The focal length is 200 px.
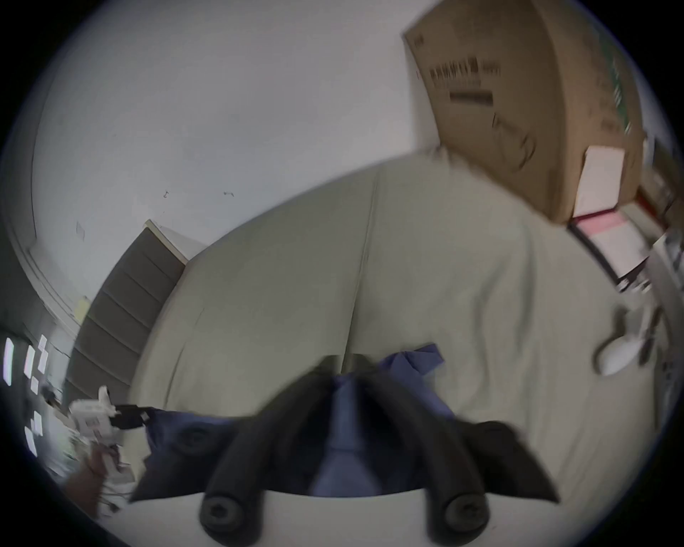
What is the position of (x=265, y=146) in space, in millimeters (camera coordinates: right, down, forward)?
(-299, -496, 652)

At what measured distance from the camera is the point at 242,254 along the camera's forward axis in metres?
0.64

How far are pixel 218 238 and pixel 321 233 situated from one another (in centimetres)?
77.0

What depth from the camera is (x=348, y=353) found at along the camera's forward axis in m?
0.25

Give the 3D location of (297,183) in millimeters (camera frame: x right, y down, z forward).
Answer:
(-185, -373, 774)

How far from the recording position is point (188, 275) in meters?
0.85

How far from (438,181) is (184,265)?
53.70 inches

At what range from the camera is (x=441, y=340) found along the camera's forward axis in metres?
0.21

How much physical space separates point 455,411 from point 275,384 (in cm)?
23.9

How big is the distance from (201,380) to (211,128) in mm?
873

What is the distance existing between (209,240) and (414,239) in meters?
1.06

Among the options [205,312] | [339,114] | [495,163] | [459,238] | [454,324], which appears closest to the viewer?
[454,324]

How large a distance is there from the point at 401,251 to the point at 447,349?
18.4cm

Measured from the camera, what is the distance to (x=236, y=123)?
56.5 cm

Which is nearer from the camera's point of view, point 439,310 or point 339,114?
point 439,310

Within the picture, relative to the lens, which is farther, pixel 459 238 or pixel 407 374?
pixel 459 238

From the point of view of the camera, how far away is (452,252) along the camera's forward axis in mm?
285

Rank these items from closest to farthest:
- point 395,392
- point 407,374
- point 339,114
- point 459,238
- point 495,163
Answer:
point 395,392
point 407,374
point 459,238
point 495,163
point 339,114

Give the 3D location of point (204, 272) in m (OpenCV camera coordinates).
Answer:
(-0.584, -0.006, 0.733)

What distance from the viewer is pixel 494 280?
0.731ft

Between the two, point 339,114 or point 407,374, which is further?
point 339,114

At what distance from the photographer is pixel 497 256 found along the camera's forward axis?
0.24 metres

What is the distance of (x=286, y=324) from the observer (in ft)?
1.08
